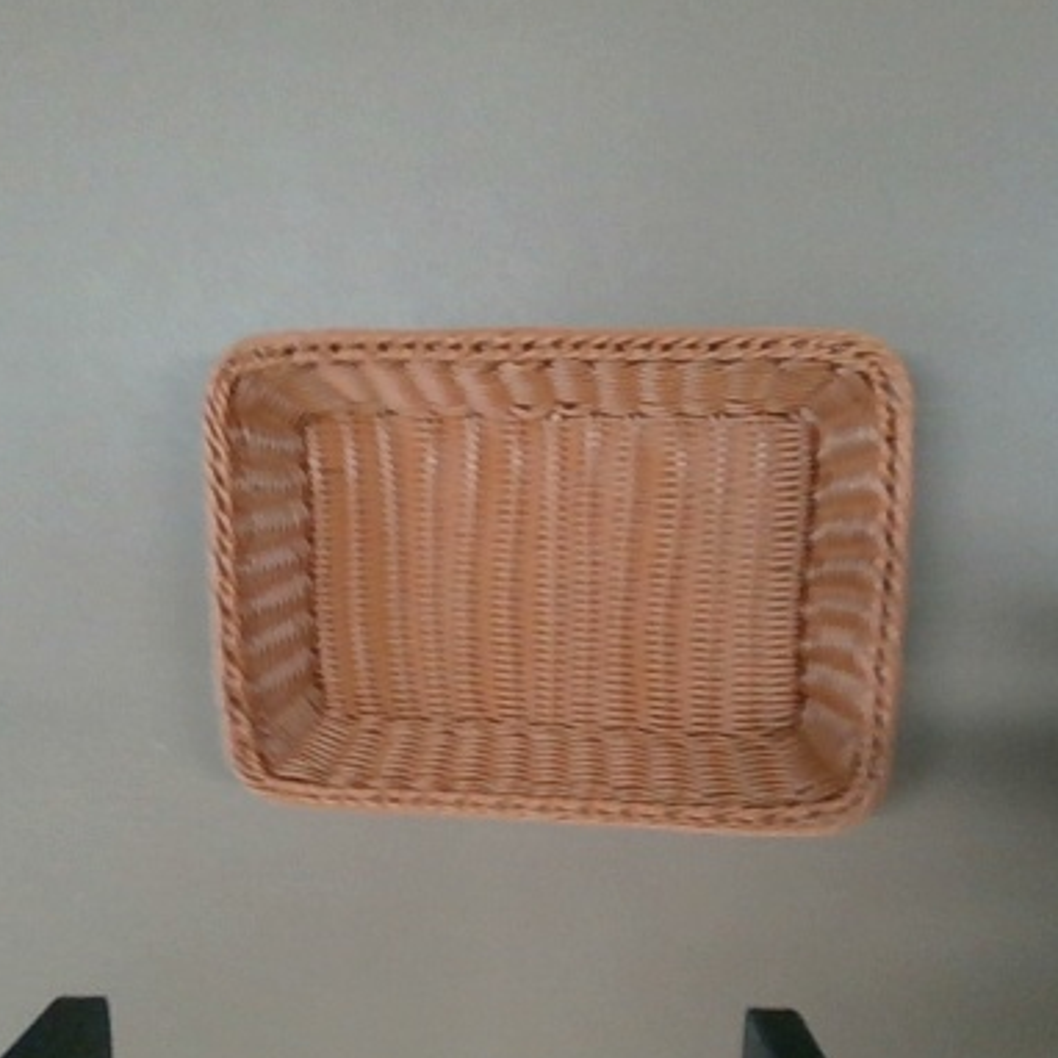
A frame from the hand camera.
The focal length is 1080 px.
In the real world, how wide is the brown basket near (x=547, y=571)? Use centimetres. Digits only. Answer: 24.4
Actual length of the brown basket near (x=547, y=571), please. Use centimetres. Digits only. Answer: 34.3
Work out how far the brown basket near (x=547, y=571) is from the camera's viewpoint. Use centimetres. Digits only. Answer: 59.1
